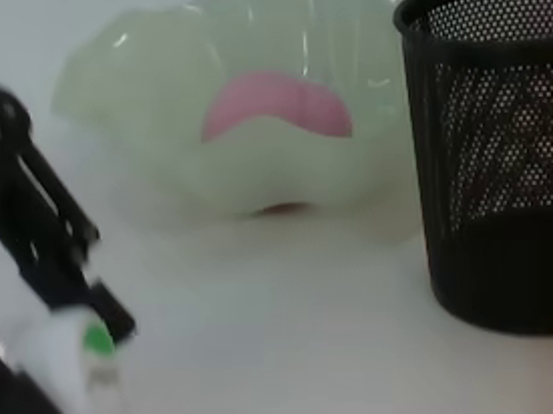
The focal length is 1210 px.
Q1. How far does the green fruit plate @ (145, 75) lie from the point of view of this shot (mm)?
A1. Depth: 594mm.

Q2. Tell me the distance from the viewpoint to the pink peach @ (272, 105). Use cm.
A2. Approximately 49.7cm.

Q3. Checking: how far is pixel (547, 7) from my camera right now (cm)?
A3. 42.5cm, roughly.

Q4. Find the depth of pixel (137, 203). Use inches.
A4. 21.4in.

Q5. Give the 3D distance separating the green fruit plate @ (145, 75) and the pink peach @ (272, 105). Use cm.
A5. About 11.8cm apart.

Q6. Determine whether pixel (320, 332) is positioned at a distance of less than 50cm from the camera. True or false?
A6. true

